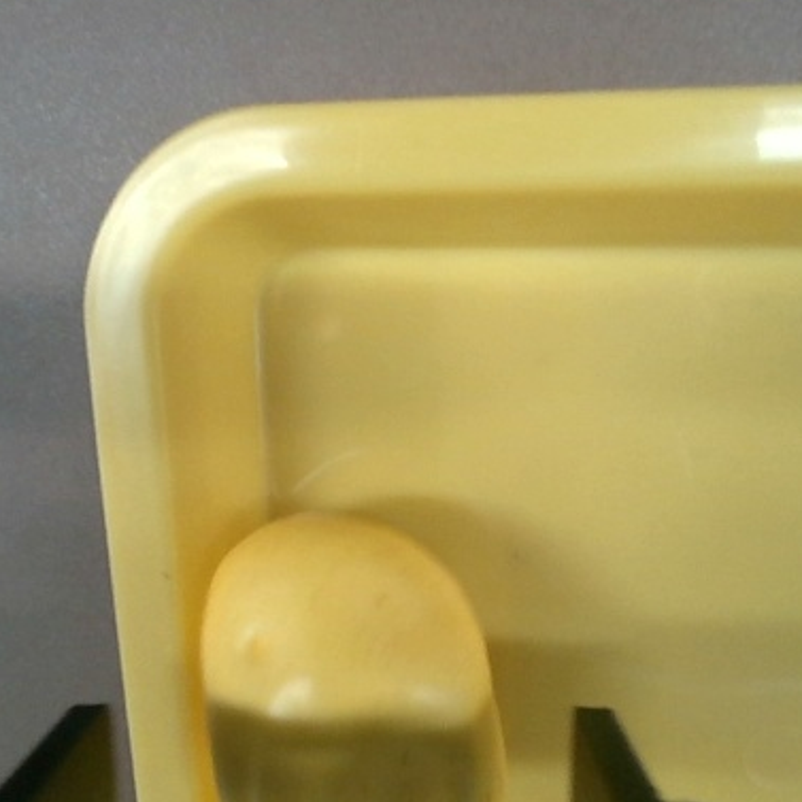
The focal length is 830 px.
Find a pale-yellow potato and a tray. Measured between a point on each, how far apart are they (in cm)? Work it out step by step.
Pale-yellow potato: pixel (347, 743), depth ≈ 15.5 cm
Tray: pixel (666, 445), depth ≈ 16.6 cm
Gap in the image plane ≈ 8.5 cm
Depth gap = 16.6 - 15.5 = 1.1 cm
Distance = √(gap in the image plane² + depth gap²) = √(8.5² + 1.1²) = 8.6 cm
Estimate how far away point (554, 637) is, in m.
0.182
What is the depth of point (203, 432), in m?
0.178
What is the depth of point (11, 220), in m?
0.185
